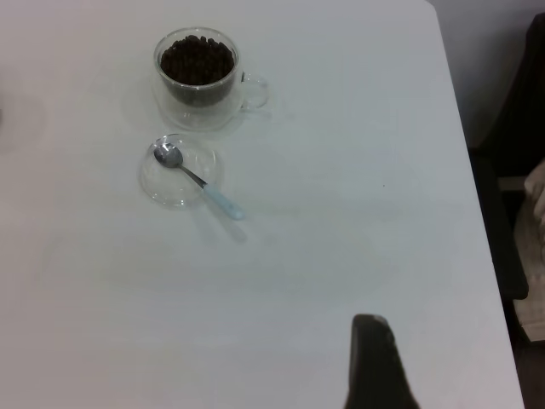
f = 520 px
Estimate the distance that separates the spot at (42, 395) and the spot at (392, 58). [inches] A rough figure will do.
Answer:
21
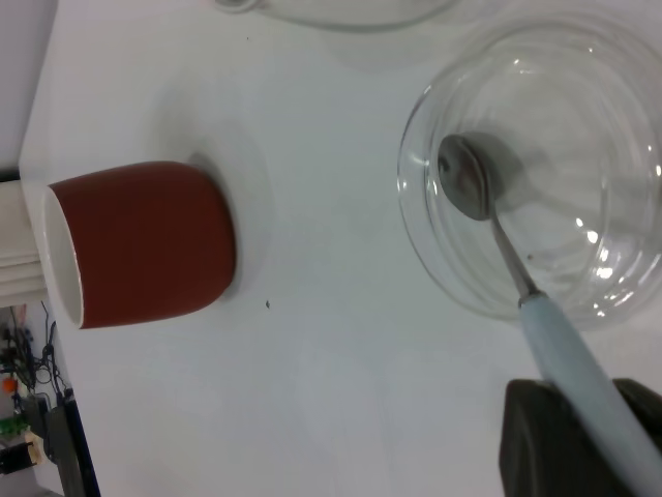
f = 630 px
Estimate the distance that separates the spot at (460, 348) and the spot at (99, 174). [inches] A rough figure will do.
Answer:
9
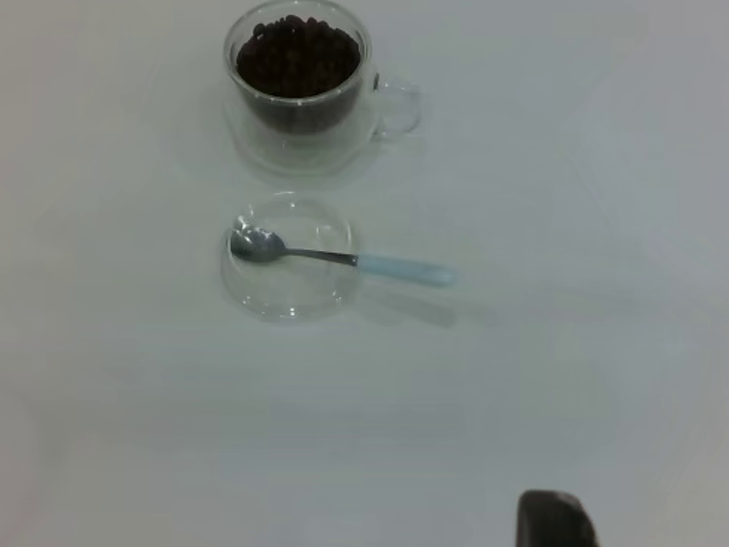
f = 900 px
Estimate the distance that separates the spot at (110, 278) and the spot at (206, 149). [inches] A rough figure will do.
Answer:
4
